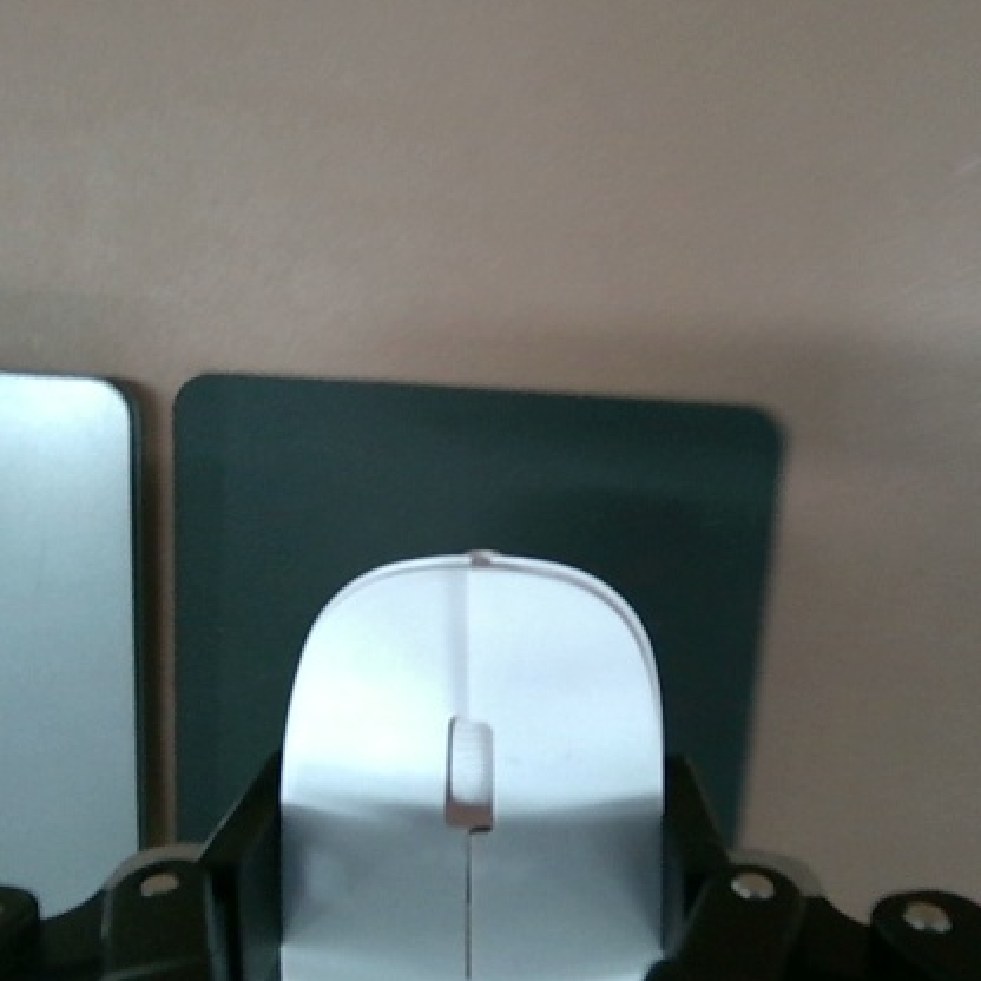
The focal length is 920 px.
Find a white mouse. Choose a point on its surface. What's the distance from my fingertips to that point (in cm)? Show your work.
Where the fingertips would meet: at (478, 829), depth ≈ 16.4 cm
White mouse: at (472, 751), depth ≈ 12.9 cm
Ahead = object depth − fingertip depth = 12.9 − 16.4 = -3.5 cm
Right of the fingertips ≈ 0.1 cm
Down from the fingertips ≈ -2.5 cm
Distance = √(ahead² + right² + down²) = √((-3.5)² + 0.1² + (-2.5)²) = 4.3 cm
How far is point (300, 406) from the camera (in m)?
0.244
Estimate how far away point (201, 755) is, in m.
0.260
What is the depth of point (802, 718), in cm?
26.8
